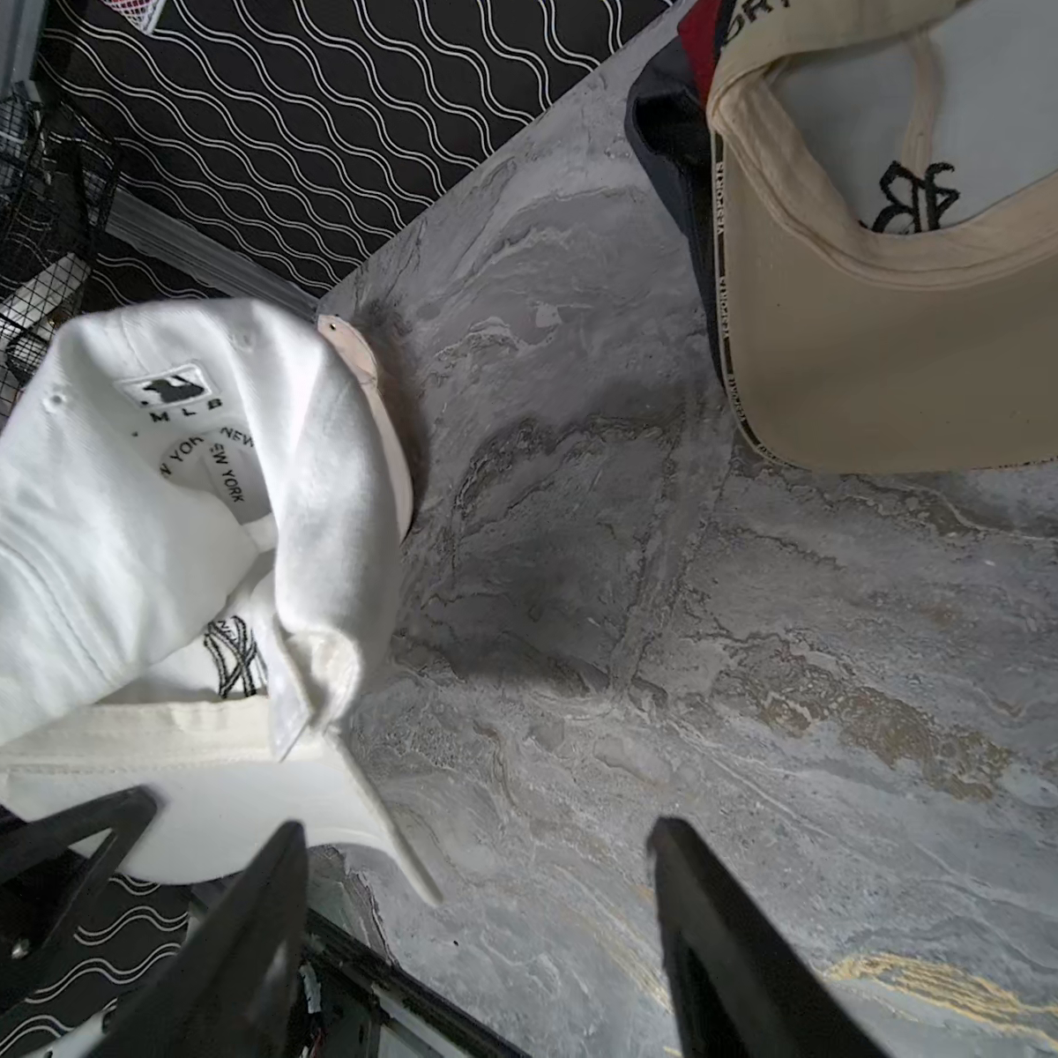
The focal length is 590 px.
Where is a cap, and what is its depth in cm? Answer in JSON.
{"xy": [151, 549], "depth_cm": 21.6}
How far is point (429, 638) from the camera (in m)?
0.526
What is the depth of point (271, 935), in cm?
7.7
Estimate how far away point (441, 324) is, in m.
0.640
